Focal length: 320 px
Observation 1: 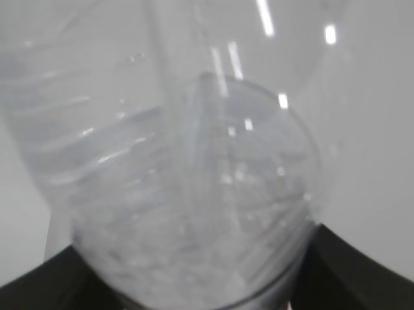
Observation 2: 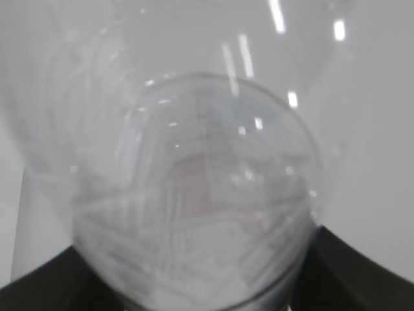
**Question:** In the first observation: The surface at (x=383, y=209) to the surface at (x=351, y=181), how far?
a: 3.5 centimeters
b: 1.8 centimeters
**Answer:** a: 3.5 centimeters

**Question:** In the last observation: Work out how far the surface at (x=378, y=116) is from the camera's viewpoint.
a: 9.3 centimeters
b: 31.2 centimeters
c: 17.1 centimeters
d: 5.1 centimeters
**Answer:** b: 31.2 centimeters

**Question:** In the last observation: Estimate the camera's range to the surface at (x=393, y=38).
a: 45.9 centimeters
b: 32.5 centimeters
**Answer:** b: 32.5 centimeters

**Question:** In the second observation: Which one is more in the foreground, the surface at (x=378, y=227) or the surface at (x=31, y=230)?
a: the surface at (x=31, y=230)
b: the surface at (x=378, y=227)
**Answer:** b: the surface at (x=378, y=227)

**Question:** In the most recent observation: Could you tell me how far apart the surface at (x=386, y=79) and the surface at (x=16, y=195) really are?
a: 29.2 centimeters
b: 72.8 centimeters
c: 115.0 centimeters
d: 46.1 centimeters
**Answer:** d: 46.1 centimeters

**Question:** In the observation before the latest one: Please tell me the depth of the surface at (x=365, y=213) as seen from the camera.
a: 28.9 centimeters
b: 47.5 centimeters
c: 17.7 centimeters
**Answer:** a: 28.9 centimeters

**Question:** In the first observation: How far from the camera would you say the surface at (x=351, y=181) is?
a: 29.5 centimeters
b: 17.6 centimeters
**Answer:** a: 29.5 centimeters

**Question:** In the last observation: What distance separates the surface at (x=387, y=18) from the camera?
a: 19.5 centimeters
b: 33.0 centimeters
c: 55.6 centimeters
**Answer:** b: 33.0 centimeters

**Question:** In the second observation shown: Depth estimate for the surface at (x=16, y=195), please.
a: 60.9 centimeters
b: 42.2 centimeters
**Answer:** b: 42.2 centimeters

